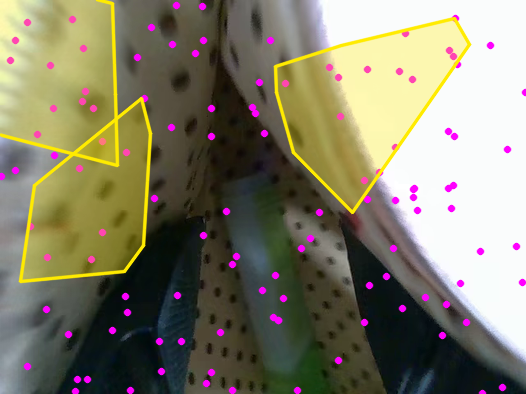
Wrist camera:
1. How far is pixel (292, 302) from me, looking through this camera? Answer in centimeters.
14.0 cm.
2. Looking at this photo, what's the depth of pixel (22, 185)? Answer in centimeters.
4.8 cm.
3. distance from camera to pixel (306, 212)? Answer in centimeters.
13.6 cm.
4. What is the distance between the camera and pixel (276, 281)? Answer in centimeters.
13.5 cm.
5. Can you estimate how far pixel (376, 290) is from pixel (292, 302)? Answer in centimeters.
7.6 cm.
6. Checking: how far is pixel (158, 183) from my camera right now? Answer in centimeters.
7.6 cm.
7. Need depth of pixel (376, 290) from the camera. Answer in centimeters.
6.9 cm.
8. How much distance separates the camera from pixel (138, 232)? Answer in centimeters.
7.2 cm.
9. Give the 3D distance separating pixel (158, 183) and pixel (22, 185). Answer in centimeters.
3.1 cm.
